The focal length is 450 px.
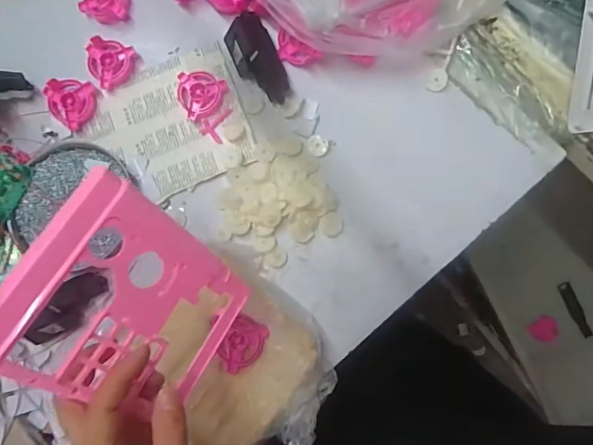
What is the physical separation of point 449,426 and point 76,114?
0.694 meters

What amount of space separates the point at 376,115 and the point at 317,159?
81 mm

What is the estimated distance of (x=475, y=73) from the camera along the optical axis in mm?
473

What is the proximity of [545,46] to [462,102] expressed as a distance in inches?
3.75

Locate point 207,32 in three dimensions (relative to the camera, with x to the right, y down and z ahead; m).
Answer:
(-0.100, -0.214, 0.509)

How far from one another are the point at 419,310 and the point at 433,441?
1.351ft

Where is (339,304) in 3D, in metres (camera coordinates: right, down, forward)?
(0.044, 0.085, 0.461)

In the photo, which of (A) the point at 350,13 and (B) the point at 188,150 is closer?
(A) the point at 350,13

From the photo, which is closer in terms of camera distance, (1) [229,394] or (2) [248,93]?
(1) [229,394]

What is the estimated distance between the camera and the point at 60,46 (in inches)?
21.99

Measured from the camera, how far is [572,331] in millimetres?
883

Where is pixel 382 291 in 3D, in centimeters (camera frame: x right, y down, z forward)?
(8.8, 7.0, 45.4)

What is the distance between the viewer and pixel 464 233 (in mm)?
451

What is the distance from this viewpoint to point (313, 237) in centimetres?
47.2

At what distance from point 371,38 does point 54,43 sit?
0.392m

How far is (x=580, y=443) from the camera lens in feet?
2.128

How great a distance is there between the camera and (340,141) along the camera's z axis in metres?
0.482

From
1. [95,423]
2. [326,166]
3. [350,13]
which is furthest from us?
[326,166]

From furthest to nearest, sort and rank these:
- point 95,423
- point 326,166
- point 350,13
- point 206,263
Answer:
point 326,166 → point 350,13 → point 206,263 → point 95,423

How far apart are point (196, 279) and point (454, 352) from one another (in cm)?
54.8

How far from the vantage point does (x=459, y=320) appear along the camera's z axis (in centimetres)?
108.2

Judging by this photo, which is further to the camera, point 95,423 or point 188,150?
point 188,150

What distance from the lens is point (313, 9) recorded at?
420mm
